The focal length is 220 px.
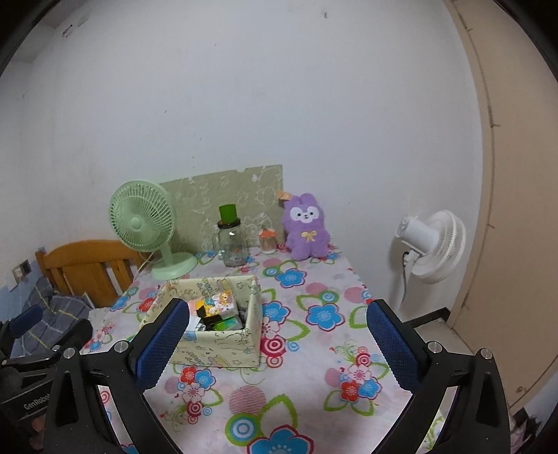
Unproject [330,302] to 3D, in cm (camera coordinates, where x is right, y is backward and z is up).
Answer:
(12.1, -46.2, -14.2)

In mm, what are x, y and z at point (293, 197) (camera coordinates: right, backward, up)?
(56, -721, 143)

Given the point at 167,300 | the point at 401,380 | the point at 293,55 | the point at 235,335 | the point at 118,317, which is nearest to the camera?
the point at 401,380

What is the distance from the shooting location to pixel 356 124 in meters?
0.653

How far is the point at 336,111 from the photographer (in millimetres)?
633

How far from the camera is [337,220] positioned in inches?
30.96

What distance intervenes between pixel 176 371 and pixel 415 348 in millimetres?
392

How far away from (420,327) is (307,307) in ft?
3.836

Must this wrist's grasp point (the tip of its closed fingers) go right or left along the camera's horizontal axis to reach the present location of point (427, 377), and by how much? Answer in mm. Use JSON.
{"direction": "right", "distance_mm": 49}

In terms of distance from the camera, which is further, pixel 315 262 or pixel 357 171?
pixel 357 171

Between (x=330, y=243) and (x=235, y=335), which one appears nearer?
(x=235, y=335)

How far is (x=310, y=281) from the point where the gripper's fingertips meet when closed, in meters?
0.432

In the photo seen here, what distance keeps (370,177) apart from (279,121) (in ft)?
1.282

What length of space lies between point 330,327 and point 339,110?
676 millimetres

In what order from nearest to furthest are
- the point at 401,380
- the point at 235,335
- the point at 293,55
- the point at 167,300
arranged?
the point at 401,380, the point at 235,335, the point at 167,300, the point at 293,55

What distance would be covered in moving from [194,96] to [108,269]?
827 millimetres

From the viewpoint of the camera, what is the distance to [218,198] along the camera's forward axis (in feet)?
2.376

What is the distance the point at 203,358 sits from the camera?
305 millimetres

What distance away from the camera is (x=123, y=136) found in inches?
23.28

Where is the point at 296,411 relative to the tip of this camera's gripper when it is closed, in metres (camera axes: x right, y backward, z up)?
(0.027, -0.106, -0.212)

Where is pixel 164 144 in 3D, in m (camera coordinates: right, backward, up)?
(-0.397, -0.630, 0.335)

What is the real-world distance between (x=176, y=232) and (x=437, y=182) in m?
1.133

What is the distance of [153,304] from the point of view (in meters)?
0.344

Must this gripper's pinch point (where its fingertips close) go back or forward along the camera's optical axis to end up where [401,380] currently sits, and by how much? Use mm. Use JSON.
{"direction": "back", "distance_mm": 65}

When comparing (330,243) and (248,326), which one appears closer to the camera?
(248,326)

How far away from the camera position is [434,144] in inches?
26.86

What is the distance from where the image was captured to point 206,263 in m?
0.700
